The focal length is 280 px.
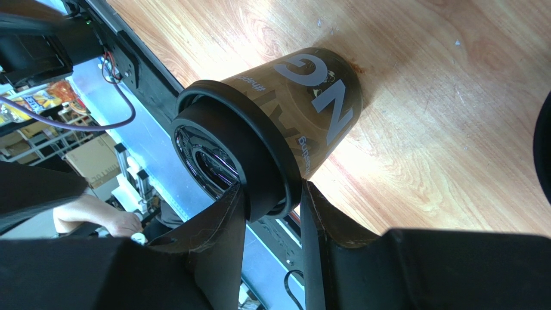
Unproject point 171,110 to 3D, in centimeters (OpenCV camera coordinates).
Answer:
(-15.9, -6.9, 43.6)

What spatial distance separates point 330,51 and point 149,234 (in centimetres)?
113.3

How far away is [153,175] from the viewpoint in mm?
795

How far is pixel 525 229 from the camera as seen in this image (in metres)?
0.168

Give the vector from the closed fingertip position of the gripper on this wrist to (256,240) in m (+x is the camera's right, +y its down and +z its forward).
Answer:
(-0.027, 0.138, 0.352)

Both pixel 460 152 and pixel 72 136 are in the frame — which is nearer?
pixel 460 152

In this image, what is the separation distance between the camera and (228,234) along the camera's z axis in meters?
0.078

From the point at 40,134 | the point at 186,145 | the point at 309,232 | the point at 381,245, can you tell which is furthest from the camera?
the point at 40,134

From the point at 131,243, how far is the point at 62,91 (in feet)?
3.457

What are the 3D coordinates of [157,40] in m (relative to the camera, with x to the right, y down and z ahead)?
(-0.144, -0.143, 0.348)

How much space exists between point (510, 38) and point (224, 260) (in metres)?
0.153

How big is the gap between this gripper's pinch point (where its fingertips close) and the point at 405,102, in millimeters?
101

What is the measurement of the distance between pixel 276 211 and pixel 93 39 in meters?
0.450

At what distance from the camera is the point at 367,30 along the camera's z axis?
0.543ft

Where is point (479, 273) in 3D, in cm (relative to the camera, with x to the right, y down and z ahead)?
(2.3, 1.3, 3.1)

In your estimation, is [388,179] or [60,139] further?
[60,139]

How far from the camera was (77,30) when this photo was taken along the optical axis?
1.352ft

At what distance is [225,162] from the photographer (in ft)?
0.455

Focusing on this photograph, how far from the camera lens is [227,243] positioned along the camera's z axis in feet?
0.247

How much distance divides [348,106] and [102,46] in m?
0.447

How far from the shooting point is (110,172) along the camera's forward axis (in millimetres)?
3308

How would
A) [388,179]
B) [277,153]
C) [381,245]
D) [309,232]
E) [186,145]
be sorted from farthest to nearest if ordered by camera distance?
[388,179] > [186,145] > [277,153] > [309,232] > [381,245]

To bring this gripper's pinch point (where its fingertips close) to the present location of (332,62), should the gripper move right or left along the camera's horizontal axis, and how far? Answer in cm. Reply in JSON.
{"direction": "right", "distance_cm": 3.9}

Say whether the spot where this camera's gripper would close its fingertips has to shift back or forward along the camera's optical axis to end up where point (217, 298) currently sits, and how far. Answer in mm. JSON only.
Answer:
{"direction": "back", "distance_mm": 79}

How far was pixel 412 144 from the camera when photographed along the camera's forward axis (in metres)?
0.188

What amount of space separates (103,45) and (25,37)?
3.89 inches
